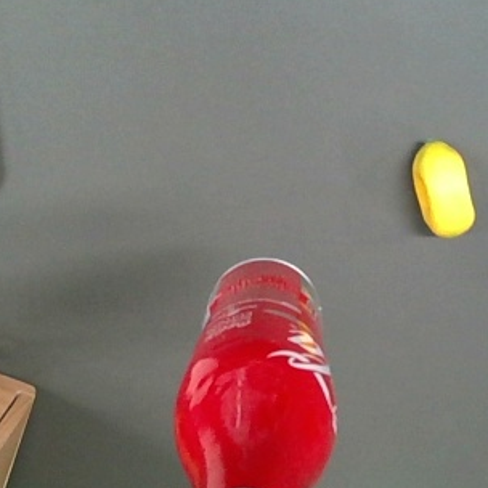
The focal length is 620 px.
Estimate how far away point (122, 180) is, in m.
0.552
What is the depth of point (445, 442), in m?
0.686
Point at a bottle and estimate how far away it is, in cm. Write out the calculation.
Location: (256, 405)
Edges: (180, 456), (328, 456)
Size in pixels = 328 - 180 = 148 px
True size ≈ 4.0 cm
Distance = focal length × true size / size in pixels = 620 × 4.0 / 148 = 16.8 cm
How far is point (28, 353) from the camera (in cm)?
62.6
